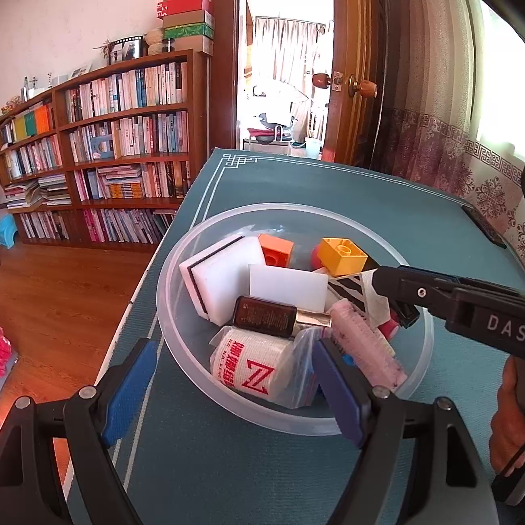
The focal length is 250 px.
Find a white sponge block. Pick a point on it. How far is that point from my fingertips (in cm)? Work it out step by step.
Where the fingertips would meet: pixel (233, 340), depth ≈ 13.1 cm
White sponge block: pixel (300, 288), depth ≈ 16.1 cm
Ahead = object depth − fingertip depth = 16.1 − 13.1 = 3.0 cm
Right of the fingertips ≈ 4.4 cm
Down from the fingertips ≈ -2.6 cm
Distance = √(ahead² + right² + down²) = √(3.0² + 4.4² + (-2.6)²) = 5.9 cm
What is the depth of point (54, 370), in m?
0.812
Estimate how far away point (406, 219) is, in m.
0.332
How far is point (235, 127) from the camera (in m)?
1.097
